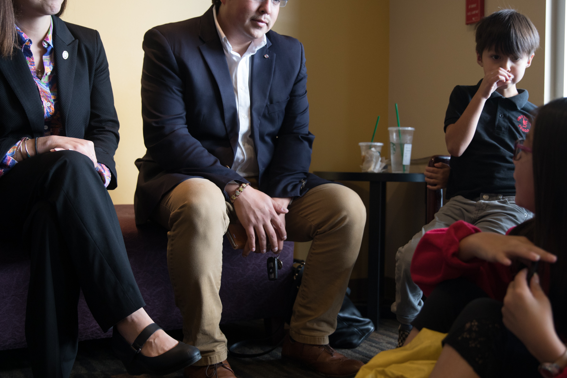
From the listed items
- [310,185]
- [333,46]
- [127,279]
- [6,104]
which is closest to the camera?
[127,279]

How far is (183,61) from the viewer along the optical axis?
5.28 feet

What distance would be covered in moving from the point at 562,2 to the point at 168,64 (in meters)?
1.37

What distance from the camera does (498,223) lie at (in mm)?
1441

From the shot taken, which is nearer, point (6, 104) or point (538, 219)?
point (538, 219)

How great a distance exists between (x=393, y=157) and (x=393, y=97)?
18.2 inches

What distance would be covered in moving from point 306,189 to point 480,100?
56 centimetres

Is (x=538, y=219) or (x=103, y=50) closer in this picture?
(x=538, y=219)

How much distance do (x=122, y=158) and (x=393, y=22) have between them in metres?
1.42

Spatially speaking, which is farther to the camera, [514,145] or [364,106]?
[364,106]

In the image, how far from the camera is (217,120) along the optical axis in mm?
1645

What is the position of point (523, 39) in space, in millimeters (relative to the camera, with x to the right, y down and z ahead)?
(674, -419, 1548)

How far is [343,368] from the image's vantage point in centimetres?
149

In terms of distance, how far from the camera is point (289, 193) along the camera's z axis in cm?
163

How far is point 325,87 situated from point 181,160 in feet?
3.91

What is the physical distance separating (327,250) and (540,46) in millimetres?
1076

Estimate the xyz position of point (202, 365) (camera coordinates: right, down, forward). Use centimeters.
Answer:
(-19, 42, 136)

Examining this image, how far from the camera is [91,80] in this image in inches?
63.2

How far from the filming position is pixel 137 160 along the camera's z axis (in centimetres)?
175

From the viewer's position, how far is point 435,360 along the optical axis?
83cm

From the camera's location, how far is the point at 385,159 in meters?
2.39

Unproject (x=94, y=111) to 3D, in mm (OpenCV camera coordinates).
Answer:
(-530, -218, 1610)

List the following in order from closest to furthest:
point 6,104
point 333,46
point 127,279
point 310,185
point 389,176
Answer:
1. point 127,279
2. point 6,104
3. point 310,185
4. point 389,176
5. point 333,46
